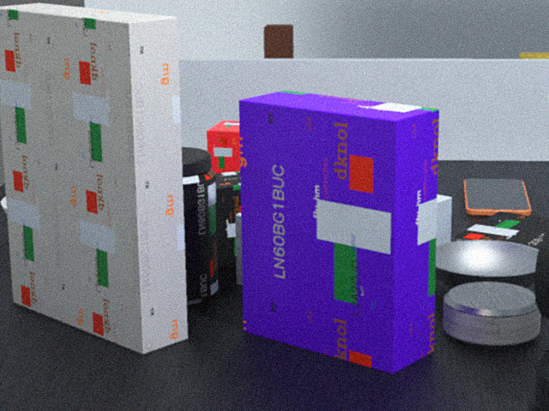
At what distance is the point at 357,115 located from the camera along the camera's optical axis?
97.3cm

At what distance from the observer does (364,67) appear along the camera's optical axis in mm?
1818

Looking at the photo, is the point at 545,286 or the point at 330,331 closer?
the point at 545,286

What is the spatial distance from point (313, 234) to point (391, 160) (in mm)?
107

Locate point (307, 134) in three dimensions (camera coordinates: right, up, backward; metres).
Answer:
(0.027, 0.059, -1.008)

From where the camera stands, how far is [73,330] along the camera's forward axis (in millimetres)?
1113

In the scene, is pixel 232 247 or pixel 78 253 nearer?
pixel 78 253

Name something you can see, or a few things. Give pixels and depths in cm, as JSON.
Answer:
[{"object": "can", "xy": [491, 315], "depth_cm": 104.5}]

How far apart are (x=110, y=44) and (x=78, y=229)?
17.9 cm

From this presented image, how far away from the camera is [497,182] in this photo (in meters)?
1.60

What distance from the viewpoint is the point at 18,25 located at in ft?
3.58

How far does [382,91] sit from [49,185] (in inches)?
32.34

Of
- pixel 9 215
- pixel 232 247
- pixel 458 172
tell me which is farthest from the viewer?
pixel 458 172

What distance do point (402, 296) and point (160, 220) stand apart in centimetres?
21.5

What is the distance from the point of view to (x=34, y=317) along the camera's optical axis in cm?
114.7

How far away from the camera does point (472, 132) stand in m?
1.83

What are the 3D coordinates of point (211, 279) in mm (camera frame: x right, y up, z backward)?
(-61, -72, -1181)

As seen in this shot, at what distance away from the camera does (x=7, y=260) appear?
132.0 centimetres
